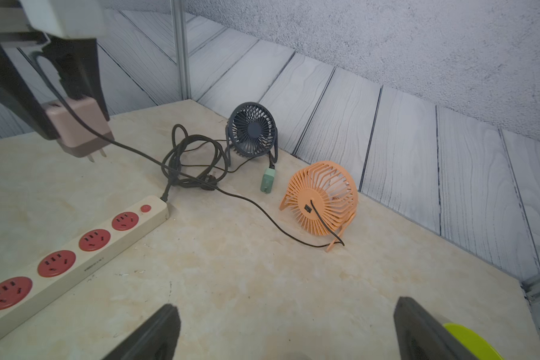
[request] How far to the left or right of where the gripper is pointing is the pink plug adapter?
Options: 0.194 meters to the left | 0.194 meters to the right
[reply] 0.194 meters to the left
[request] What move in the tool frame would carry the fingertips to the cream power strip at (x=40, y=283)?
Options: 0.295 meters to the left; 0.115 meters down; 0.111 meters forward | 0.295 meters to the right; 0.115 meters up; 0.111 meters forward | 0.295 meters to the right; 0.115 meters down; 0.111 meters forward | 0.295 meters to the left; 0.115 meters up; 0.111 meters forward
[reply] 0.295 meters to the left; 0.115 meters down; 0.111 meters forward
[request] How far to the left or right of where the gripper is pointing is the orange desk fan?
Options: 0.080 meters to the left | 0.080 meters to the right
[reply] 0.080 meters to the right
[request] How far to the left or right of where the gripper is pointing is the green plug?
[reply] 0.018 meters to the left
